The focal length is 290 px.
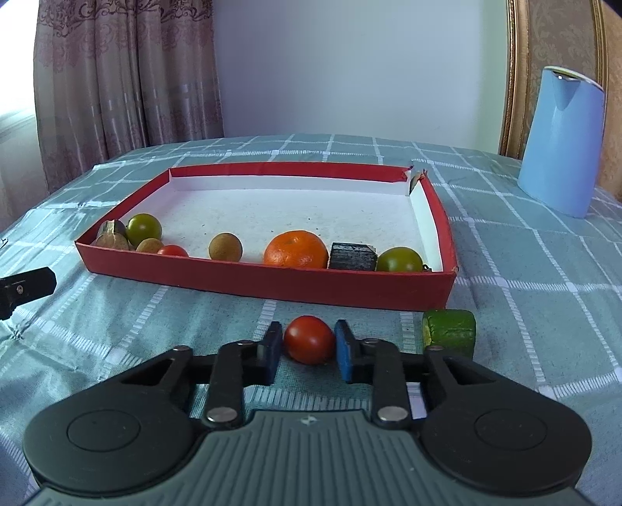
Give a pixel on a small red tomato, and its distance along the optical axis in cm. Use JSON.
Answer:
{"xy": [173, 251], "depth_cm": 20.0}

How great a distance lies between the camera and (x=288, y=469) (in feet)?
0.137

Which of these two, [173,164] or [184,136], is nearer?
[173,164]

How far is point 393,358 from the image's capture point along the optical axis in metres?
0.083

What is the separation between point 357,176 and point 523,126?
0.806m

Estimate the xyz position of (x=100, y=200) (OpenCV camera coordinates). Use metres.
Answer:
(-0.331, -0.094, 0.373)

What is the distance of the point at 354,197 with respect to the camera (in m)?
0.320

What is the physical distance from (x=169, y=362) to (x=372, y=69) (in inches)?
44.62

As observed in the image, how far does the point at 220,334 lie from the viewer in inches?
6.75

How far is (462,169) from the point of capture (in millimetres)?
435

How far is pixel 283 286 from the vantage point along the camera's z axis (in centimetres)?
18.3

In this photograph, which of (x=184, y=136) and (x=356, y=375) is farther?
(x=184, y=136)

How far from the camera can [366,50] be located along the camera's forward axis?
860 millimetres

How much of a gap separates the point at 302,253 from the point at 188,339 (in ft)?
0.301

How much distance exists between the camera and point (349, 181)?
0.326 meters

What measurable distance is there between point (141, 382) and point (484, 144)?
1.147m

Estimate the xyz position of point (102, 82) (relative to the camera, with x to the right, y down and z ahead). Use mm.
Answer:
(-677, -584, 647)

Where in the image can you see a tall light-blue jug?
(562, 144)

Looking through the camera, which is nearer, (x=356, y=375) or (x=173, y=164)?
(x=356, y=375)

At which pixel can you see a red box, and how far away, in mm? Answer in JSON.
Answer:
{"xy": [272, 282], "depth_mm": 183}
